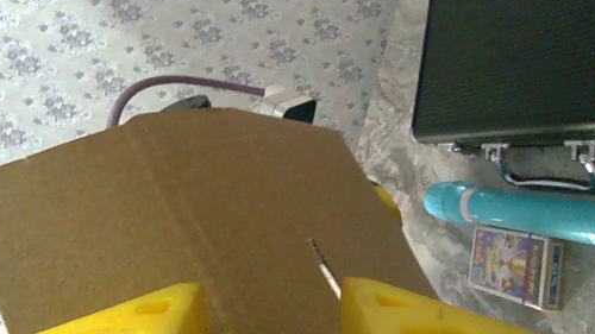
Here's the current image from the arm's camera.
**Question:** quick check: the box at (517, 266) left or right of the tool tip
Format: JSON
**Answer:** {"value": "right"}

**Question:** How far forward of the tool tip is the box at (517, 266), along the tool axis? I need it in mm. Format: JSON
**Answer:** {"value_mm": 244}

